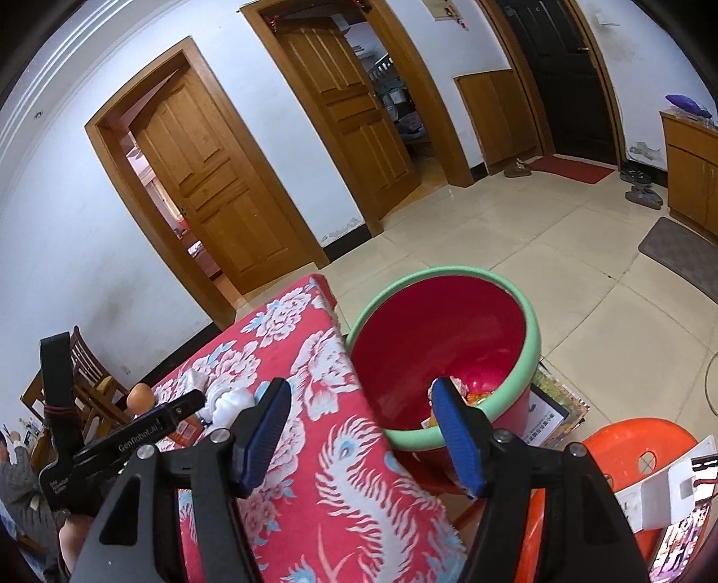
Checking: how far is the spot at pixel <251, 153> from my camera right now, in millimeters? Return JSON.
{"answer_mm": 1434}

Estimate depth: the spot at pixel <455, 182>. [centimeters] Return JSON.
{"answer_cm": 204.9}

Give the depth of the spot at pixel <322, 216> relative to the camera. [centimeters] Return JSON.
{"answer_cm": 178.3}

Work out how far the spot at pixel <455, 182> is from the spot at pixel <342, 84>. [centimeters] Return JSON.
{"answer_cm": 125.9}

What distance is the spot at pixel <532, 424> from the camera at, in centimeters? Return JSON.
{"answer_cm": 36.6}

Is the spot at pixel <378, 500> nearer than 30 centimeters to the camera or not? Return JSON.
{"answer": true}

